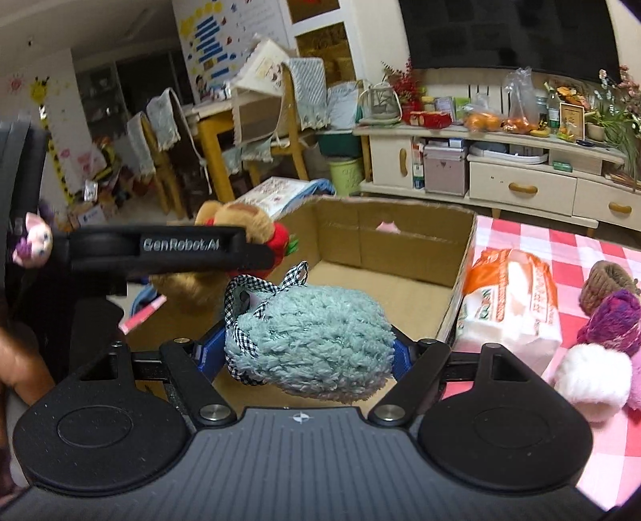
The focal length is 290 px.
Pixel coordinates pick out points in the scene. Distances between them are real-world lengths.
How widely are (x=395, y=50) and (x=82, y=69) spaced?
383.2 cm

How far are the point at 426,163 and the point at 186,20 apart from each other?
2.721 meters

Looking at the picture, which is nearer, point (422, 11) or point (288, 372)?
point (288, 372)

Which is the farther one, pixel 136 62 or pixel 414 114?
pixel 136 62

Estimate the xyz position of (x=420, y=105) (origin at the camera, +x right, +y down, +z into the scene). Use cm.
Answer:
(57.9, -74.3, 132.0)

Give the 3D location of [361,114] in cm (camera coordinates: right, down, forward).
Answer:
(31.6, -77.7, 155.8)

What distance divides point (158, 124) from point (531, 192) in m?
2.015

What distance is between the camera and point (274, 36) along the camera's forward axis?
1.721m

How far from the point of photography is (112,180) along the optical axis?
2.820 m

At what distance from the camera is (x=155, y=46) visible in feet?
9.955

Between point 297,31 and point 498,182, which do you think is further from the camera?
point 297,31

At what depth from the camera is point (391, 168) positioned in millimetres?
1444

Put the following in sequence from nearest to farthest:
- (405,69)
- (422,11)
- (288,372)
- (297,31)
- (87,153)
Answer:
(288,372)
(422,11)
(405,69)
(297,31)
(87,153)

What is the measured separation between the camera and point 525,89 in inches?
32.94

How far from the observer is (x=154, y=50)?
120.70 inches

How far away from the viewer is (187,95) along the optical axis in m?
3.042

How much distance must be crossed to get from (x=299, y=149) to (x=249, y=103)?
0.392 meters

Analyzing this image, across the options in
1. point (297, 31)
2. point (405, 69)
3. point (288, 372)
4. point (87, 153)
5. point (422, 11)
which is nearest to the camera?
point (288, 372)

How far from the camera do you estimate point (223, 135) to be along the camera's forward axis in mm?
1667

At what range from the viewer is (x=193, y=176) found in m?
1.835

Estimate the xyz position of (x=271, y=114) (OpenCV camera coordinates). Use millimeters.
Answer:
(-196, -785, 1583)

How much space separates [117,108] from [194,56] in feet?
5.208

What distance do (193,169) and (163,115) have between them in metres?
0.407
